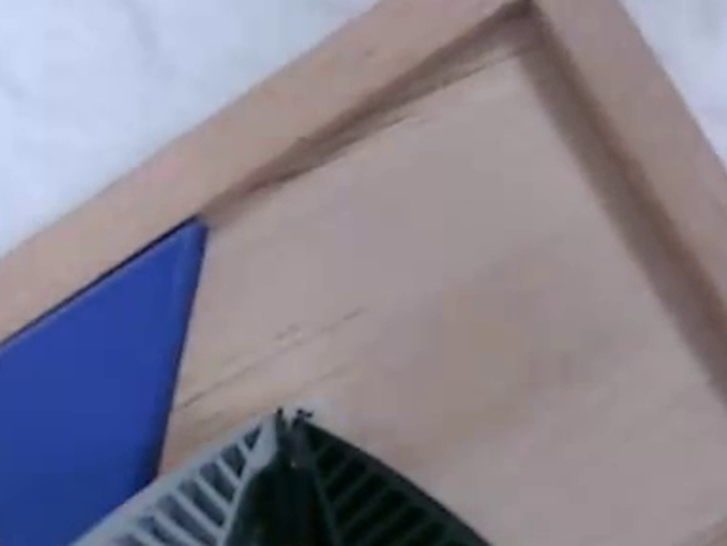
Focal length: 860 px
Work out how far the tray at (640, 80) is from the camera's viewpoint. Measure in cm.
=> 11 cm.
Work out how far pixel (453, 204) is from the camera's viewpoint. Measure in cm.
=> 12 cm.
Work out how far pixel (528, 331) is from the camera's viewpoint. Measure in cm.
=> 12 cm.
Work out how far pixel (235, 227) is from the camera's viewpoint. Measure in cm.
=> 12 cm.
